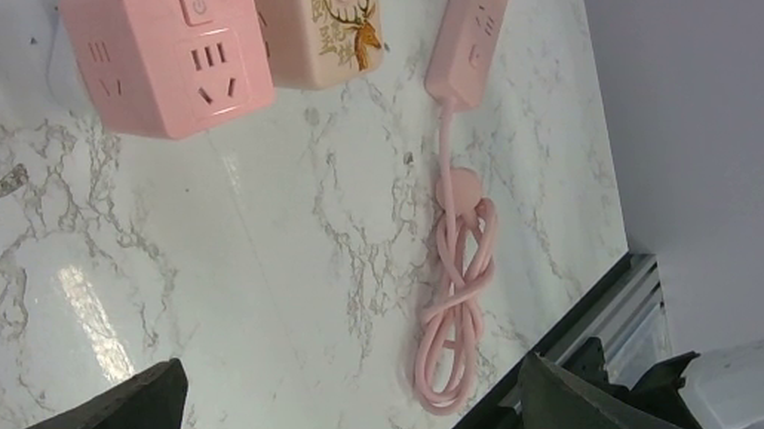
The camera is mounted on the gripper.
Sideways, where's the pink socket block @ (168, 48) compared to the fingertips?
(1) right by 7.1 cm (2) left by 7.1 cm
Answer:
2
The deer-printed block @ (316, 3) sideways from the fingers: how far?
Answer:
left by 1.7 cm
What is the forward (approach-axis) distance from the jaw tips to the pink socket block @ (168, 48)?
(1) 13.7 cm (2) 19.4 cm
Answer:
1
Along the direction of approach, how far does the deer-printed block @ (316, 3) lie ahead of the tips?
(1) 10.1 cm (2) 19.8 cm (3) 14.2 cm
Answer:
2
